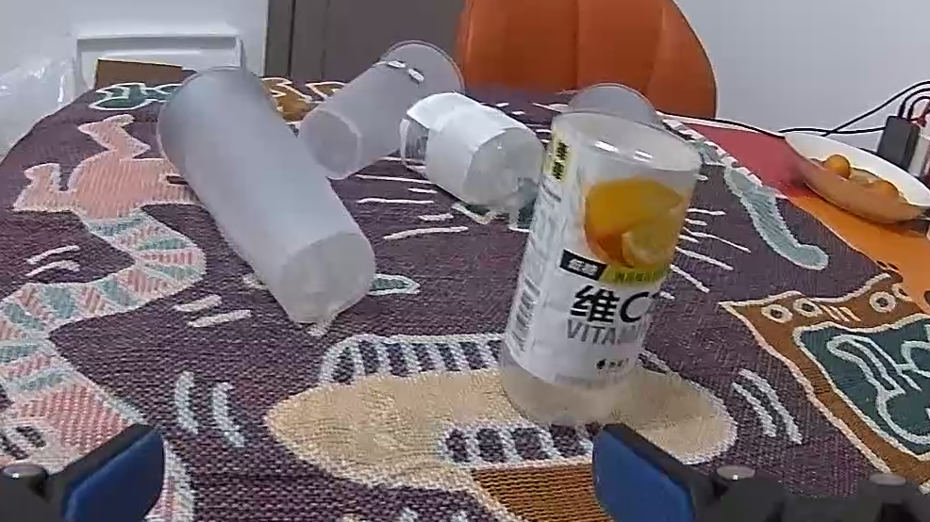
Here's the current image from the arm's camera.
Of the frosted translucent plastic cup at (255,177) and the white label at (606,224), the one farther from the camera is the frosted translucent plastic cup.
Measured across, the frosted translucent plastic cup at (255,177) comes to 65 mm.
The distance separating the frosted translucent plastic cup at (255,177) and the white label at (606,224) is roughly 196 mm.
